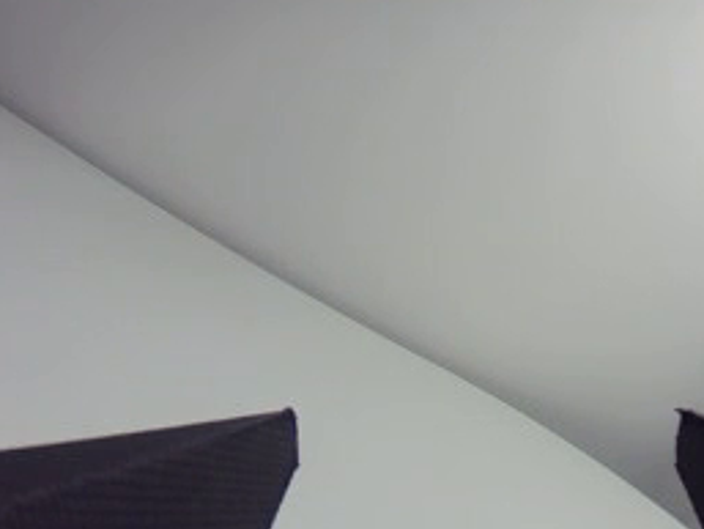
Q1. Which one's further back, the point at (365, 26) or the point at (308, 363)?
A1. The point at (365, 26), by depth.

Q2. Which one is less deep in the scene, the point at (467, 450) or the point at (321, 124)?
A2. The point at (467, 450) is the nearer one.

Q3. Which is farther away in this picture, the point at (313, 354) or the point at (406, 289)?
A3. The point at (406, 289), it's more distant.

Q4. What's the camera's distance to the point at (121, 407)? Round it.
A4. About 0.40 m from the camera.

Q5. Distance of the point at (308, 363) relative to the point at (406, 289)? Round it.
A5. Roughly 0.23 m in a straight line.

